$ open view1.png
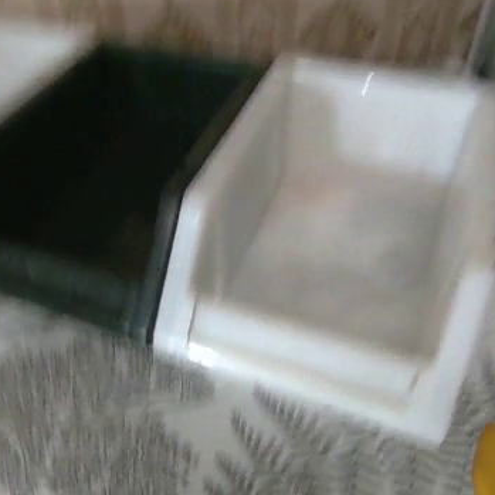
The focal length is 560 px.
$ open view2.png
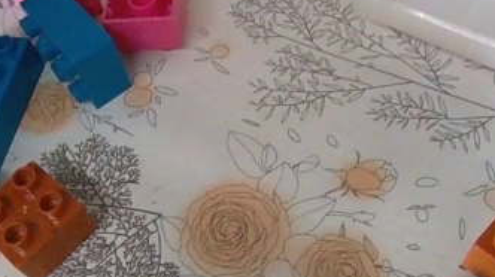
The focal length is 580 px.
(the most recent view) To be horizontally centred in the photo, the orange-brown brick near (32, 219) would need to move right.
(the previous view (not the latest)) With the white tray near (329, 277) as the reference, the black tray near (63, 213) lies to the left in the picture.
